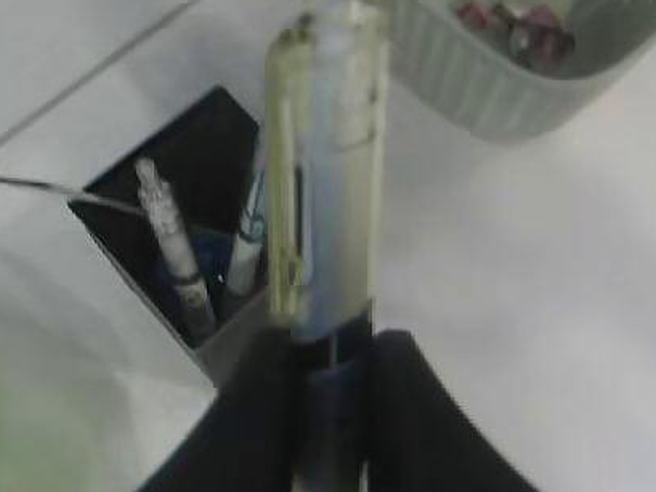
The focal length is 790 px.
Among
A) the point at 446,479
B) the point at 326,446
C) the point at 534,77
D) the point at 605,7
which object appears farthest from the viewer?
the point at 605,7

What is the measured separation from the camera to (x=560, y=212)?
1.321ft

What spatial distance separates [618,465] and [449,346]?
0.290ft

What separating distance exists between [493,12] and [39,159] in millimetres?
251

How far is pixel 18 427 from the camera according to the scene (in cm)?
32.3

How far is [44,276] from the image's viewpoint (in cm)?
37.8

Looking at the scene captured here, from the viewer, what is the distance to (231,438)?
8.9 centimetres

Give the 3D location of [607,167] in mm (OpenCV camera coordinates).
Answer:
(145, -41, 413)

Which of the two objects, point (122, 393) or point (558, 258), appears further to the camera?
point (558, 258)

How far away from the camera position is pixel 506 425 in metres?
0.37

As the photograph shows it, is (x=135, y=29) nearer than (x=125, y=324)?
No

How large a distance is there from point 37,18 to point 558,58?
0.28 meters

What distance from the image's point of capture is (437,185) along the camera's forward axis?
40.4 centimetres

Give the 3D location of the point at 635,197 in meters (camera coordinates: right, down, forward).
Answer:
(0.158, -0.025, 0.408)

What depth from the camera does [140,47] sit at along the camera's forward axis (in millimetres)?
421

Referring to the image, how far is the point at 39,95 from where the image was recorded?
40.8 centimetres

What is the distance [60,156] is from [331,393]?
1.082 ft

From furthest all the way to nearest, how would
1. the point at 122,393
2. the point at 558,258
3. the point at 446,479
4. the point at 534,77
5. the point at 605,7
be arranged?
the point at 605,7 → the point at 558,258 → the point at 122,393 → the point at 534,77 → the point at 446,479

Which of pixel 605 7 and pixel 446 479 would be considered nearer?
pixel 446 479

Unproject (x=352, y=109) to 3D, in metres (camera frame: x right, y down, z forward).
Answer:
(0.003, -0.015, 0.087)

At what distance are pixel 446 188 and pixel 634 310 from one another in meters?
0.11

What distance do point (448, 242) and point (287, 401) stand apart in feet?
0.99

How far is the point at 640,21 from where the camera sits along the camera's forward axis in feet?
1.37
